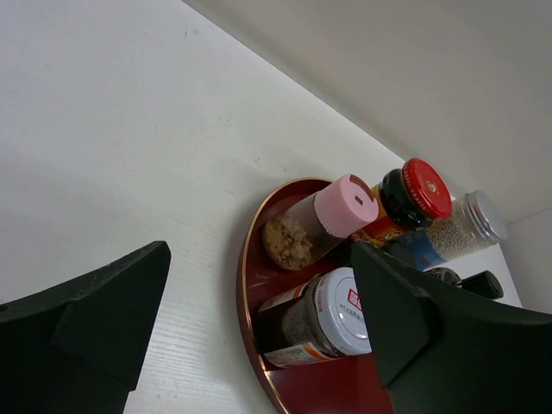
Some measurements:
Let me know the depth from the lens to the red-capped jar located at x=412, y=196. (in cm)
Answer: Around 30.2 cm.
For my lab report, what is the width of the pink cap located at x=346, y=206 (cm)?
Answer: Around 5.5 cm.
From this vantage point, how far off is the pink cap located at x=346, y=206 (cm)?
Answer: Around 27.0 cm.
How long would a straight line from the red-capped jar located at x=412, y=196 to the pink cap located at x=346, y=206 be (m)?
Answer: Around 0.075 m.
